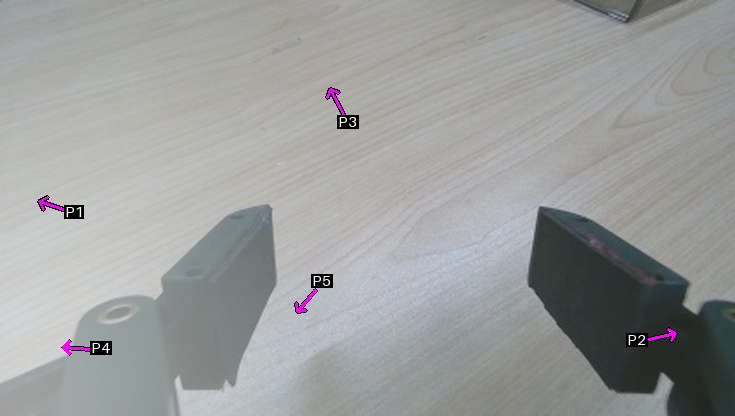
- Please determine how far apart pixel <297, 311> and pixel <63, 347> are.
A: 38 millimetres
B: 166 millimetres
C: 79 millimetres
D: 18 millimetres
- C
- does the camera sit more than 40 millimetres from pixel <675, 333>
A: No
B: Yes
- B
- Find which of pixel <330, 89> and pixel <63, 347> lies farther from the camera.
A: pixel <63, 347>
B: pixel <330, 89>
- B
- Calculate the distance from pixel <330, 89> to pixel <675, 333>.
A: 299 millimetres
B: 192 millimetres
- B
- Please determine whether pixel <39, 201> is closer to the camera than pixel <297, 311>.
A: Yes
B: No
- B
